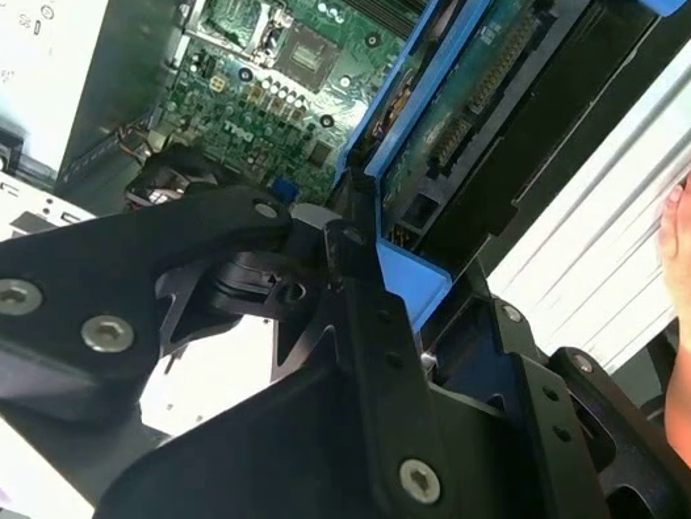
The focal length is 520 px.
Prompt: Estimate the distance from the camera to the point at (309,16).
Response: 0.395 m, roughly.

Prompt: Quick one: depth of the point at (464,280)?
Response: The depth is 0.133 m.

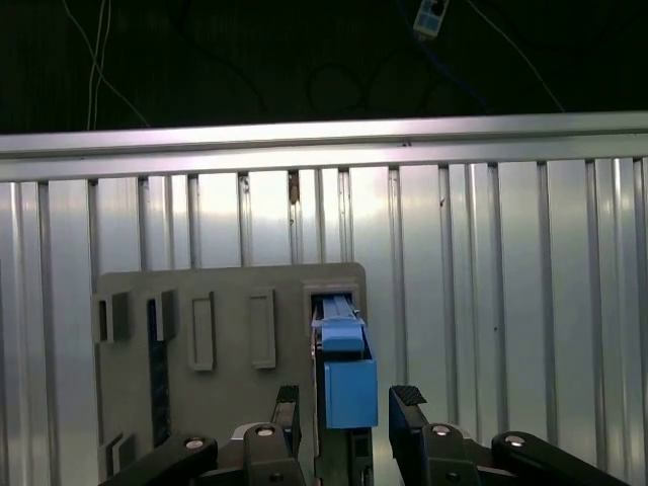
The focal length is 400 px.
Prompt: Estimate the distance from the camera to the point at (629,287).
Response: 0.321 m, roughly.

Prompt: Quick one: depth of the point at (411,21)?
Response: The depth is 1.151 m.

